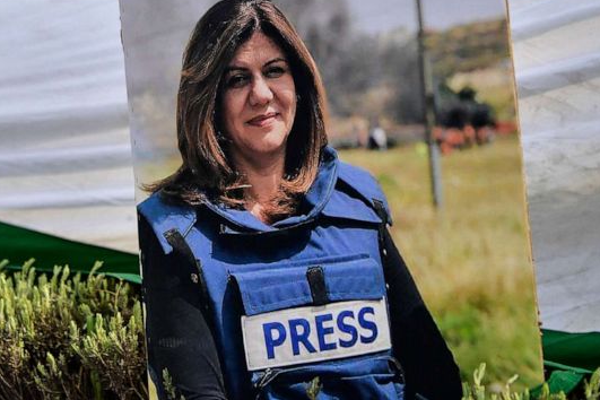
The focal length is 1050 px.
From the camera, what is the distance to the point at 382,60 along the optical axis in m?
2.52

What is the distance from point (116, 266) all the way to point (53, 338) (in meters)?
0.75

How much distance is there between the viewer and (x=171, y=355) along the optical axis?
2.75m

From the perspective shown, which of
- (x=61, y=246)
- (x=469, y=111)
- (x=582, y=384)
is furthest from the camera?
(x=61, y=246)

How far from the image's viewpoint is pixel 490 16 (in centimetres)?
239

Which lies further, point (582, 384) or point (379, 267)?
point (582, 384)

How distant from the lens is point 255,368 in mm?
2595

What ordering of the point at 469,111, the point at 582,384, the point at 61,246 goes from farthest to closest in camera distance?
the point at 61,246 > the point at 582,384 > the point at 469,111

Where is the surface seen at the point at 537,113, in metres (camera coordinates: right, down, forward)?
(0.79, -0.29, 3.51)

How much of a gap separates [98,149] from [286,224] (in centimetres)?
201

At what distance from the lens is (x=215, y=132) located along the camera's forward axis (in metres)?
2.73

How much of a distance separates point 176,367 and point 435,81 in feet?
3.28

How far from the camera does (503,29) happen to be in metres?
2.37

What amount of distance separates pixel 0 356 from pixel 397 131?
157 cm

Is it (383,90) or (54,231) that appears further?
(54,231)

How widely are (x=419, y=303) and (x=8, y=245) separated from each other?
97.5 inches

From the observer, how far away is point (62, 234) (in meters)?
4.40

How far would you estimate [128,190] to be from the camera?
435 centimetres

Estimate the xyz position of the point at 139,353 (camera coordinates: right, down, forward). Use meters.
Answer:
(-0.50, 0.48, 3.32)

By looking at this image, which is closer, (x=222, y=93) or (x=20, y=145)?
(x=222, y=93)

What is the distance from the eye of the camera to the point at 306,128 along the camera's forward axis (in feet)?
8.71

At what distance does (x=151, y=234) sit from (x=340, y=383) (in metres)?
0.66

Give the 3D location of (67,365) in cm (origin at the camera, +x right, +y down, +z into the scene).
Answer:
(-78, 55, 355)
